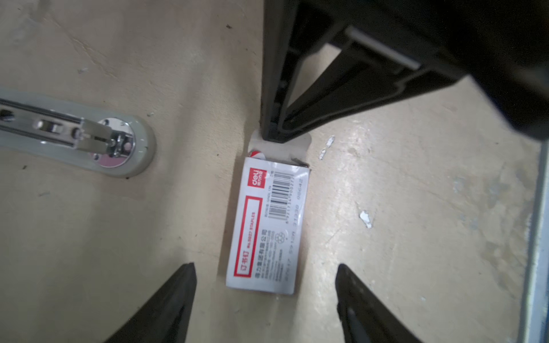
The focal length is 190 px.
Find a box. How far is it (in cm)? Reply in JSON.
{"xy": [262, 267], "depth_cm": 10.9}
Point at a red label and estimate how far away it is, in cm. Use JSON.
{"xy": [258, 174], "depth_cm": 11.3}
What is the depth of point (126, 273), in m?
0.12
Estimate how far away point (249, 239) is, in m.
0.11
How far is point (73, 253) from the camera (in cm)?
11.9
